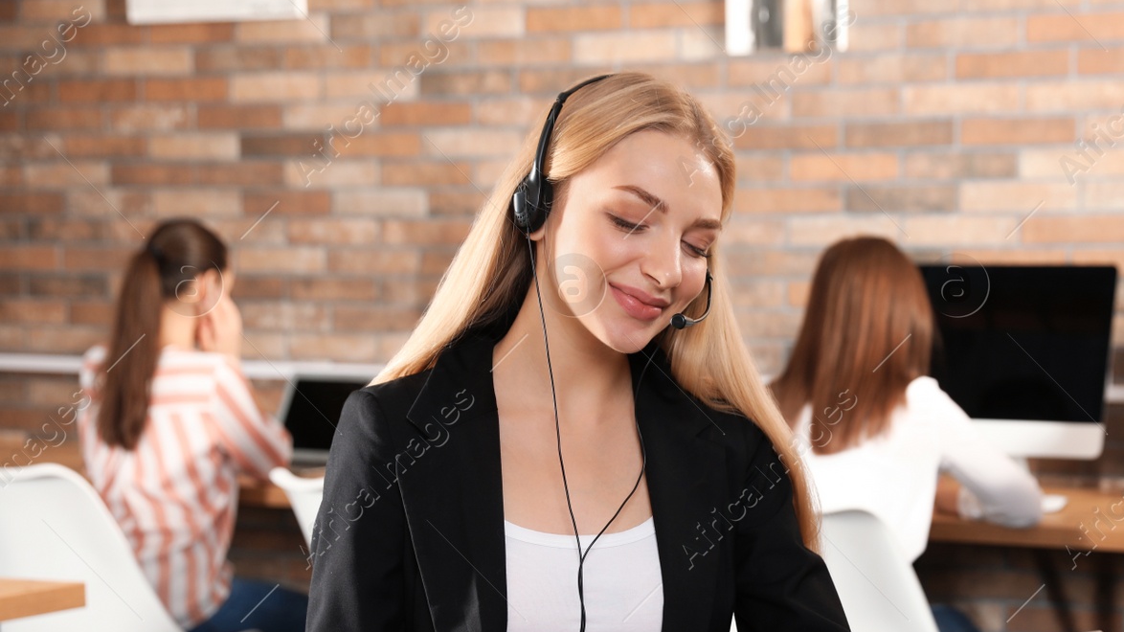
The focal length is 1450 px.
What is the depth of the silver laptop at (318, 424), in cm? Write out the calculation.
Opposite edges: (339, 377), (294, 464)
Actual size: about 26.0 cm
Size in the image = sqrt((339 - 294)^2 + (464 - 377)^2) = 98 px
Depth = focal length * actual size / size in the image = 1450 * 26.0 / 98 = 384.7 cm
